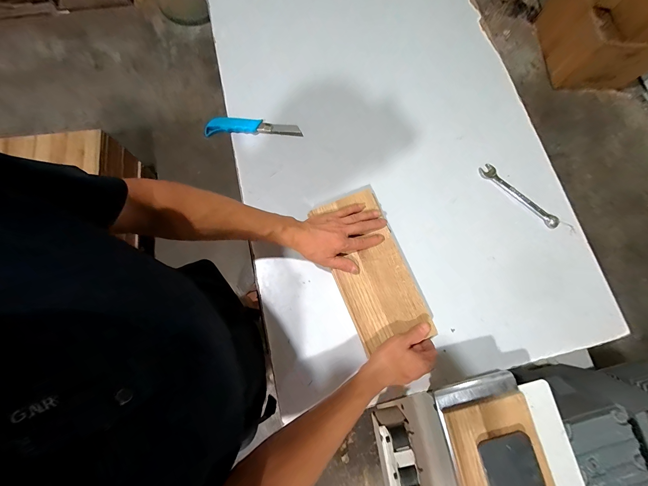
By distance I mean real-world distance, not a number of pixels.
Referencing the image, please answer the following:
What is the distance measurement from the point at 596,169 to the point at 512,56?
37.25 inches

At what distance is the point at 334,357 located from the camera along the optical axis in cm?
52.2

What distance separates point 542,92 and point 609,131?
45.2cm

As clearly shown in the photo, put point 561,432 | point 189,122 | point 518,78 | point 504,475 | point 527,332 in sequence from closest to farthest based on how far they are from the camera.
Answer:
point 504,475
point 561,432
point 527,332
point 189,122
point 518,78

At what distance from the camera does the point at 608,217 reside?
63.26 inches

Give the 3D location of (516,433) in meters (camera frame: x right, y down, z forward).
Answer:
(0.285, 0.281, 0.404)

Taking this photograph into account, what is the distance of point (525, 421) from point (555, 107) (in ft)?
7.038

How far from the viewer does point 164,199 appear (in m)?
0.368

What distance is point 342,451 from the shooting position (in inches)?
50.67

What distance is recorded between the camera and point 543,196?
0.610 meters

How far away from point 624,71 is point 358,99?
6.835 ft

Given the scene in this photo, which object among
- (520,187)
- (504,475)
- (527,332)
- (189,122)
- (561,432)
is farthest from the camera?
(189,122)

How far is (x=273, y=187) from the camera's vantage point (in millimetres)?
611

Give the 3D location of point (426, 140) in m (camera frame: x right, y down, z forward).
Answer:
(0.240, -0.239, 0.639)

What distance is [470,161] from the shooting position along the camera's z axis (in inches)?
24.83

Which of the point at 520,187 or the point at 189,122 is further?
the point at 189,122

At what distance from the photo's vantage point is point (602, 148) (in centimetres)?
165.6

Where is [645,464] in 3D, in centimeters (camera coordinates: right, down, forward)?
(51.8, 35.7, 44.2)

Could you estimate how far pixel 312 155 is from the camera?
0.616 m

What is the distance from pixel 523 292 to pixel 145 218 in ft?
2.266

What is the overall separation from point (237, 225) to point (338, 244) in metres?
0.174

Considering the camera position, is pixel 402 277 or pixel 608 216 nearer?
pixel 402 277

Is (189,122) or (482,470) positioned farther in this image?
(189,122)
